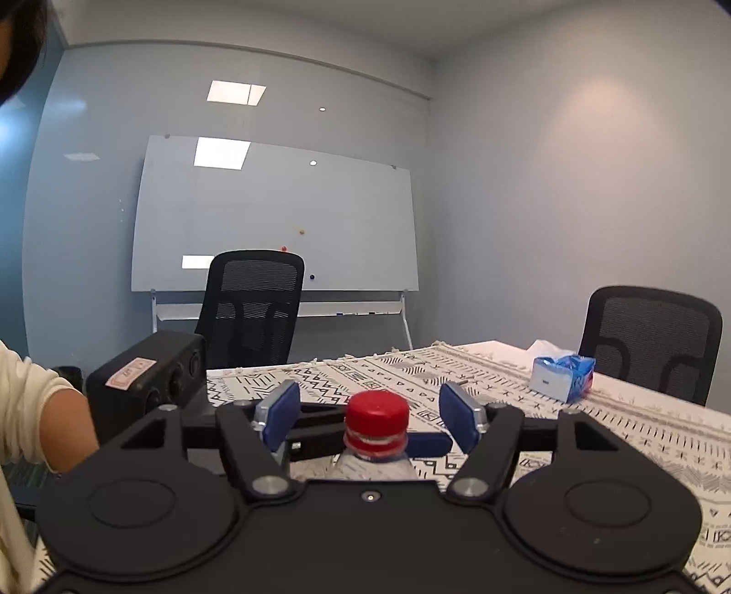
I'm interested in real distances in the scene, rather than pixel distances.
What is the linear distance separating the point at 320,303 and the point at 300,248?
1.130 feet

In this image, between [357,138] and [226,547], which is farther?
[357,138]

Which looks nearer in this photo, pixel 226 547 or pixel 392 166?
pixel 226 547

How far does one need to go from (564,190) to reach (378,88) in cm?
154.4

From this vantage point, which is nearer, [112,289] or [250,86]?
[112,289]

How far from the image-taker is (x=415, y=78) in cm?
229.8

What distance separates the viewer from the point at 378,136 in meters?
2.23

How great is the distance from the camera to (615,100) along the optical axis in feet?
3.87

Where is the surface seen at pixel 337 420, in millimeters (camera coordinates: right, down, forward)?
(-22, 81, 228)

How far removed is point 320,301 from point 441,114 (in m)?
1.69

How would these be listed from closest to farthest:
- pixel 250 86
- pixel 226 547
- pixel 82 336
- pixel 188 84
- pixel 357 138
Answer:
pixel 226 547
pixel 82 336
pixel 188 84
pixel 250 86
pixel 357 138

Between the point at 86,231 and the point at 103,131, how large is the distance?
61.5 cm

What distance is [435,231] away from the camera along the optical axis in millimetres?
2404

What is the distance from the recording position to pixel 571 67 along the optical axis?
1356mm

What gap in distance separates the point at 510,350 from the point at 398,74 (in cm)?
231.2

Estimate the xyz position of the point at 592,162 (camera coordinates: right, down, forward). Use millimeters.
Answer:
(1155, -730, 1378)

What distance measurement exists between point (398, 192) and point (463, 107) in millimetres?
819

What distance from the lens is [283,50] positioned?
1.82 m

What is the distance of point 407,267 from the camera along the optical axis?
2266 millimetres

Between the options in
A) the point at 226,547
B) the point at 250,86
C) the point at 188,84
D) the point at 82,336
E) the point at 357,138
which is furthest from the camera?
the point at 357,138

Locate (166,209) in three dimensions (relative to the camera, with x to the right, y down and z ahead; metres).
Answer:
(-1.089, -0.509, 1.559)

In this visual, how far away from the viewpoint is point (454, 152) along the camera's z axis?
7.267 feet

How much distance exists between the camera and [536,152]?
5.463 ft
